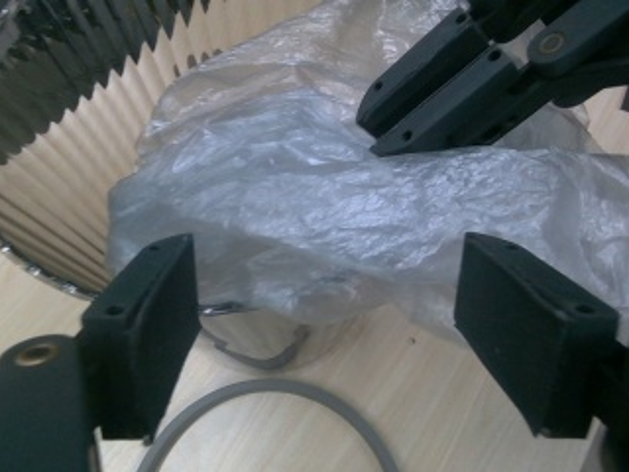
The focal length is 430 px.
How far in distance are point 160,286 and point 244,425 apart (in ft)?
0.982

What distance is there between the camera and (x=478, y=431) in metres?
0.344

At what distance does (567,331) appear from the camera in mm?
68

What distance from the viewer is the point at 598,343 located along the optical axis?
6.8 cm

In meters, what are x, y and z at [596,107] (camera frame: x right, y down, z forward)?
(0.308, -0.141, 0.485)

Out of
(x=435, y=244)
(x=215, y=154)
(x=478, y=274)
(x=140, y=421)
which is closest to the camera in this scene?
(x=140, y=421)

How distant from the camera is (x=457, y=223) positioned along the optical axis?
146mm

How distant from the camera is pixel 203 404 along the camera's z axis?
0.334m

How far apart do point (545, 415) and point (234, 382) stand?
12.33 inches

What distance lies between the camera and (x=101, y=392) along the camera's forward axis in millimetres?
69

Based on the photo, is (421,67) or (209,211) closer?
(421,67)

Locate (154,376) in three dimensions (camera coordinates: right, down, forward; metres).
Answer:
(-0.029, 0.025, 0.075)

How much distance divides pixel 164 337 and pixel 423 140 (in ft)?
0.286

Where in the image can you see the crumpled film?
(313,207)

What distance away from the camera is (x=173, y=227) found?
0.540 ft

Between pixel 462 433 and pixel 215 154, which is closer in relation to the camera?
pixel 215 154

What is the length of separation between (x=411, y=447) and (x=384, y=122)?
0.287 meters

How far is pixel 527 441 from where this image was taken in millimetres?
342
